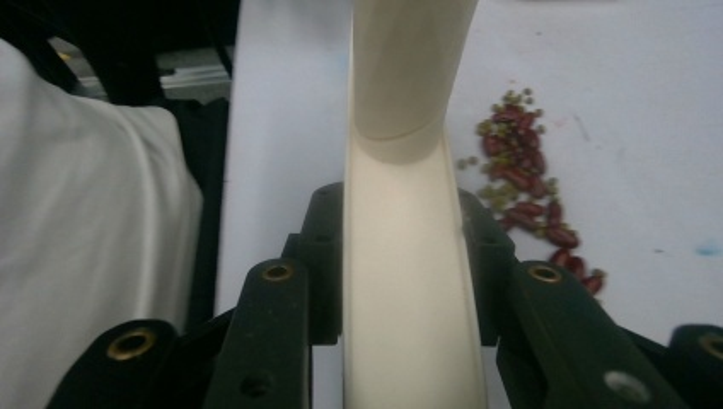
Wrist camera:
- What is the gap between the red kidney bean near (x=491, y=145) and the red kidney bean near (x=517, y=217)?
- 3.9 centimeters
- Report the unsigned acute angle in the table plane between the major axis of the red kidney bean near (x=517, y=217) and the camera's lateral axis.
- 34 degrees
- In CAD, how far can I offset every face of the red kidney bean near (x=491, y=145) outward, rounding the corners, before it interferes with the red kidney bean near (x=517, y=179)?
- 1.3 centimeters
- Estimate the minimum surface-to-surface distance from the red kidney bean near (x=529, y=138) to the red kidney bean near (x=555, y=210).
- 3.7 centimeters
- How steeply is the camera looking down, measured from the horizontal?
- 56 degrees
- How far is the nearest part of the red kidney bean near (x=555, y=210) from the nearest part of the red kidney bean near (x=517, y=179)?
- 1.2 centimeters
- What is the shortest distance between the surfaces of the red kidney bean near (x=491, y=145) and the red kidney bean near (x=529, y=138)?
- 1.1 centimeters
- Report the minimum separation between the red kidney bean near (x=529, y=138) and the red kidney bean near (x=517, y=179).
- 2.0 centimeters
